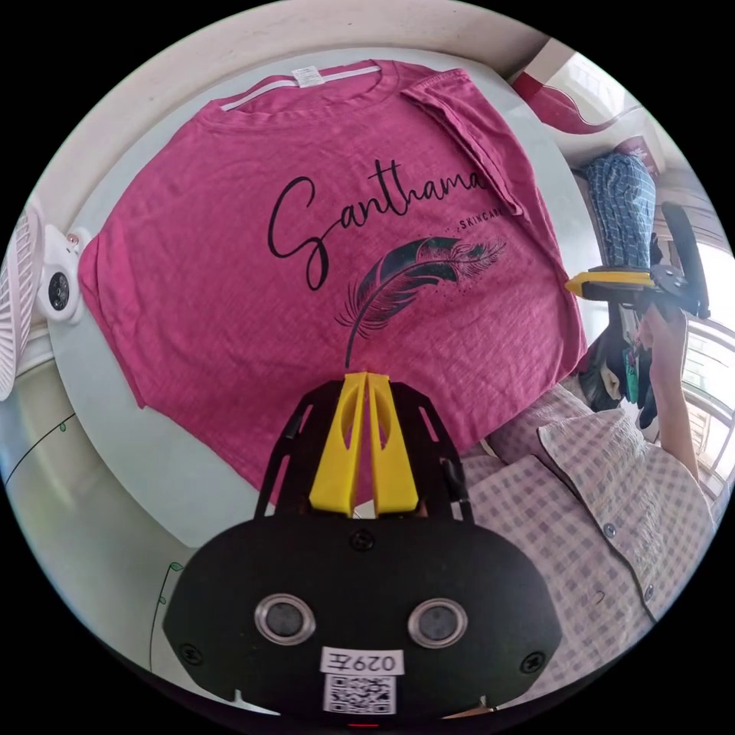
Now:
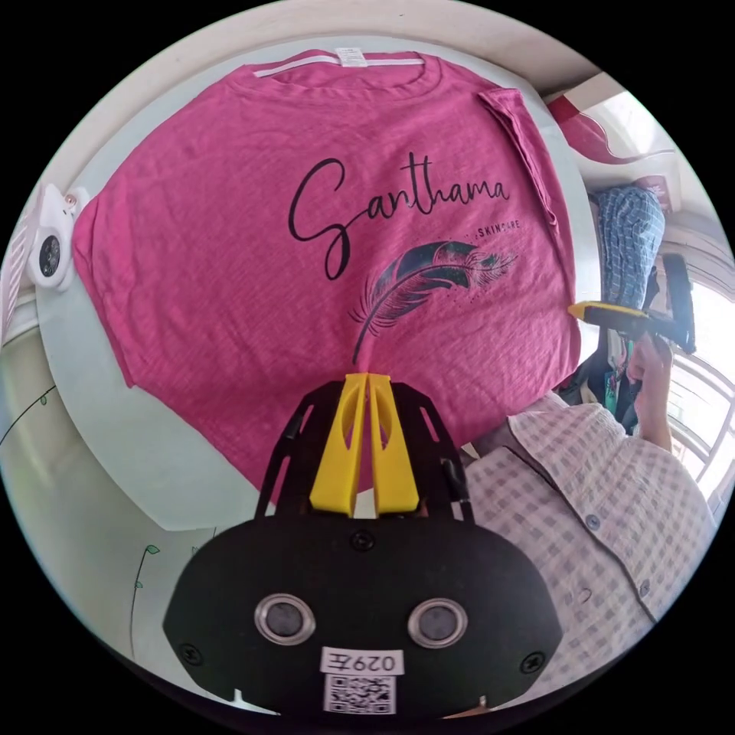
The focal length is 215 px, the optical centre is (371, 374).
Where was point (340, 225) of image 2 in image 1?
[316, 238]
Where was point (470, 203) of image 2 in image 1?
[446, 198]
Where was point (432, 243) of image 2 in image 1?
[413, 241]
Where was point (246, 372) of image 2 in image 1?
[245, 386]
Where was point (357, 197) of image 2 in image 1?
[329, 209]
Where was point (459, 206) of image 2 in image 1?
[435, 202]
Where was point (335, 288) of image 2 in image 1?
[319, 297]
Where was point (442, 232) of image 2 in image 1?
[422, 230]
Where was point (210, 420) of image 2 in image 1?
[218, 434]
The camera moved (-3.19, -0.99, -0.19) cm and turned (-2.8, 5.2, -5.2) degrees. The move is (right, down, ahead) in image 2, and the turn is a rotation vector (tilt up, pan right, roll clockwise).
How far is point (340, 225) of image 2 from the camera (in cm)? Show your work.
Match in image 1: (316, 238)
Lens distortion: too large to triangulate
Depth by eye ~ 20.1 cm
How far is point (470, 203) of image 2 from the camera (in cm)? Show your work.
Match in image 1: (446, 198)
Lens distortion: too large to triangulate
Depth by eye ~ 21.8 cm
